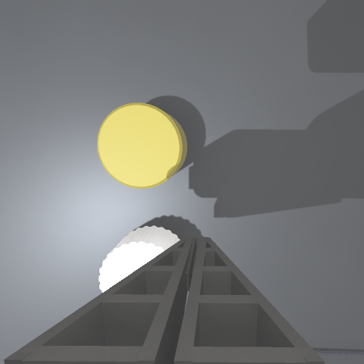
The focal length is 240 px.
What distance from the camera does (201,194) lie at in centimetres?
15.5

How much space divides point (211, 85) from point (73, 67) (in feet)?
0.271

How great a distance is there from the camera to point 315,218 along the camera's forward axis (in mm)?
146

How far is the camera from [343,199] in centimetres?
14.2

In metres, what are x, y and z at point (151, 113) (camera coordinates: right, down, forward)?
(-0.015, -0.035, 0.125)

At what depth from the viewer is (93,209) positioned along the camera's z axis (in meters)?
0.166

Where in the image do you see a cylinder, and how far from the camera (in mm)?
[141, 145], 129 mm

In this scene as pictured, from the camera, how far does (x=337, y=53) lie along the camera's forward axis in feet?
0.424

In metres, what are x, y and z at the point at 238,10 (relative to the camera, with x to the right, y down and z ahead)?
(0.033, -0.099, 0.134)

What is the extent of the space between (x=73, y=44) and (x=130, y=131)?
7.0 centimetres

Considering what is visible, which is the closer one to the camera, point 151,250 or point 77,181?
point 151,250

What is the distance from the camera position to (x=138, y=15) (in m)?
0.143

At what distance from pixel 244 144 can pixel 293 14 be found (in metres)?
0.079

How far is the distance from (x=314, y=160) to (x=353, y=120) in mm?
33

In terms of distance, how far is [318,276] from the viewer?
0.500ft

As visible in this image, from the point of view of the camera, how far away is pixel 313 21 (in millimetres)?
129
